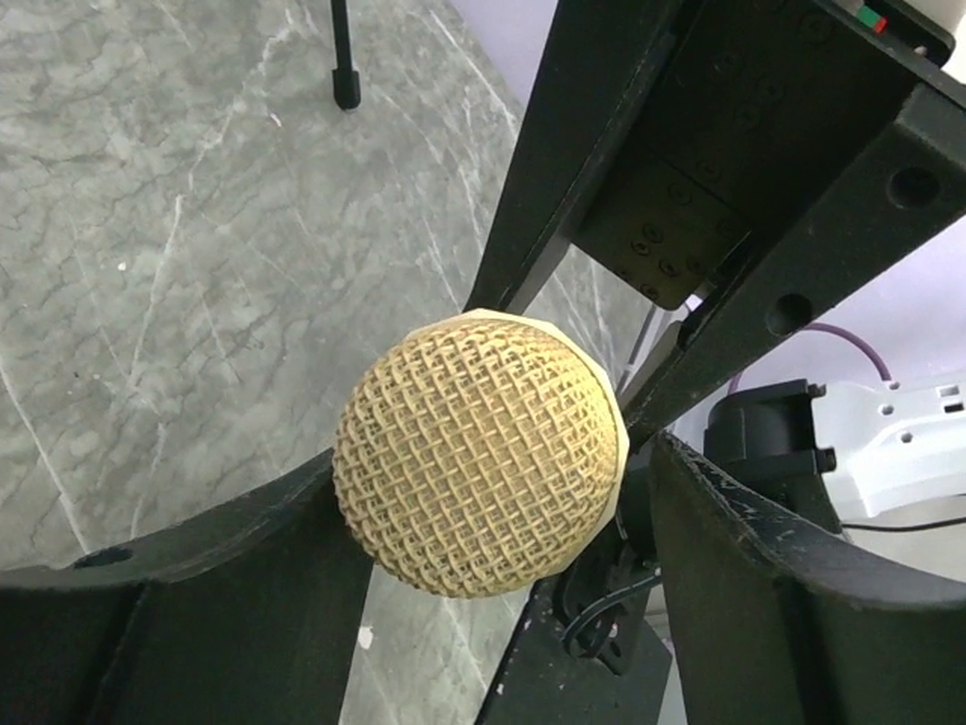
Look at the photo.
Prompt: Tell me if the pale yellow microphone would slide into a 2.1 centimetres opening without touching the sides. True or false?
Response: False

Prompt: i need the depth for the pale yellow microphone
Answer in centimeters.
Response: 10.3

